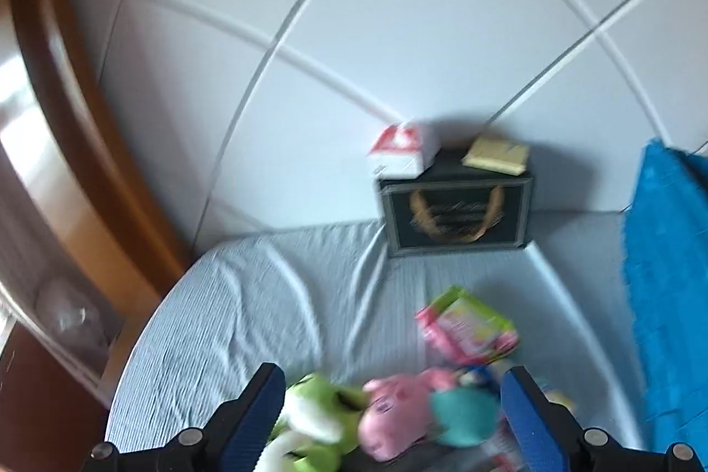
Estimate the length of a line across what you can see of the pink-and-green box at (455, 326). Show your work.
Real size: about 14.7 cm
Edge pixels: (426, 305), (501, 358)
Size in the image = sqrt((501 - 426)^2 + (358 - 305)^2) = 92 px
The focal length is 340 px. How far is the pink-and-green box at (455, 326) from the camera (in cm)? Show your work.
Depth = focal length * real size / size in the image = 340 * 14.7 / 92 = 54.3 cm
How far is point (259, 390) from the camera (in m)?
0.095
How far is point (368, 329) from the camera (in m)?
0.581
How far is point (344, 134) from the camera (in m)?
0.623
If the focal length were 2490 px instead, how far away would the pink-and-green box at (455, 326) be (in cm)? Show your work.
Depth = focal length * real size / size in the image = 2490 * 14.7 / 92 = 397.9 cm
